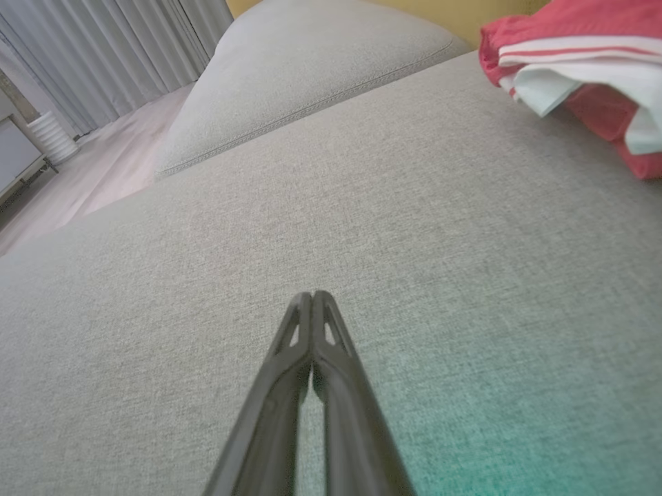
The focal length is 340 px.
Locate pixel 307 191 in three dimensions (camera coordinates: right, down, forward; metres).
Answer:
(-0.015, -0.036, 0.223)

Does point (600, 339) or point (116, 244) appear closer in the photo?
point (600, 339)

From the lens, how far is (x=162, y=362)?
155 mm

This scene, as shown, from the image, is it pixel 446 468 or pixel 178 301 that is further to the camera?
pixel 178 301

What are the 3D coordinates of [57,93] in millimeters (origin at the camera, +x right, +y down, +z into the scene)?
(-2602, -1485, 3115)

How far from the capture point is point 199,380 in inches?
5.61

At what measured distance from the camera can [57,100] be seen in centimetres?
314.6

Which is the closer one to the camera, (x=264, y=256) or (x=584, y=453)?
(x=584, y=453)

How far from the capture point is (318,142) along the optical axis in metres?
0.280

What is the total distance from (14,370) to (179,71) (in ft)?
12.113

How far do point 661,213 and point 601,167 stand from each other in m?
0.036

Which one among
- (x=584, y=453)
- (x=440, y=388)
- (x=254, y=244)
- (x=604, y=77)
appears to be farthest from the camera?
(x=254, y=244)

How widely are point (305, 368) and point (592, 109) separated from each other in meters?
0.190

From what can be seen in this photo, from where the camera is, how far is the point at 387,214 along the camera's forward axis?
0.182 meters

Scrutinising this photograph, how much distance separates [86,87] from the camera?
10.287ft

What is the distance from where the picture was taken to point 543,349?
11.4cm

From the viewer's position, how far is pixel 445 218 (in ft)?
0.552

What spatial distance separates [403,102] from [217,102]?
1.406ft

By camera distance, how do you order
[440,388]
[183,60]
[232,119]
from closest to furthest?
[440,388] → [232,119] → [183,60]

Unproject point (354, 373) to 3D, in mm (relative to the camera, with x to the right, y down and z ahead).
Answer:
(5, 26, 70)

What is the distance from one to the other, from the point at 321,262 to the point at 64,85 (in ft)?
13.592

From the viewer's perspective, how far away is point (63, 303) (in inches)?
8.73

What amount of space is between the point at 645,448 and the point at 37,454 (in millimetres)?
233
